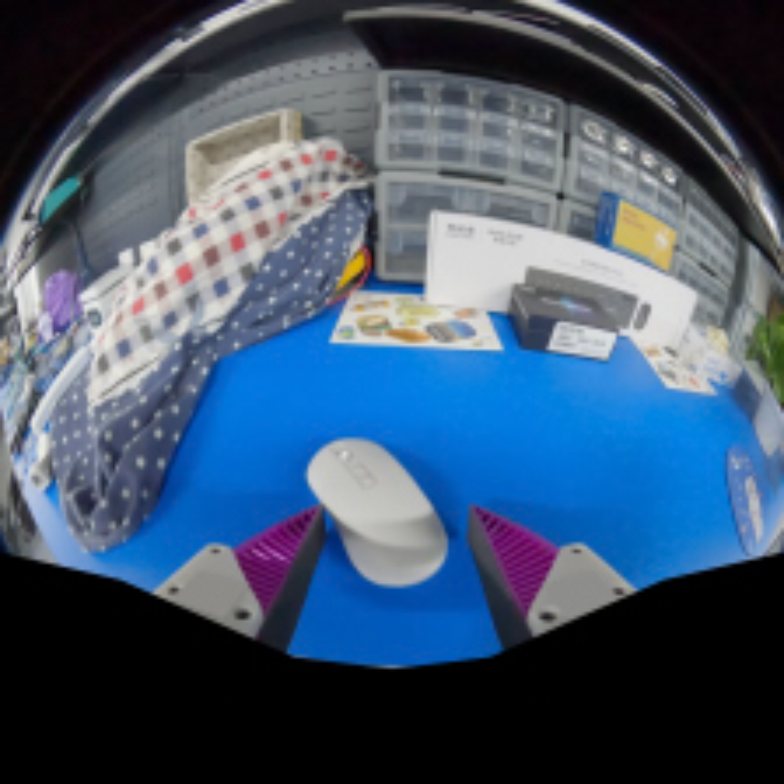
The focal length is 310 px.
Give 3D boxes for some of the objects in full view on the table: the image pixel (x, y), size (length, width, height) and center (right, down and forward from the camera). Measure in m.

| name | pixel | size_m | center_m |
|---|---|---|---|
| white computer mouse | [390, 530] | [0.113, 0.057, 0.033] | [-0.014, 0.076, 0.189] |

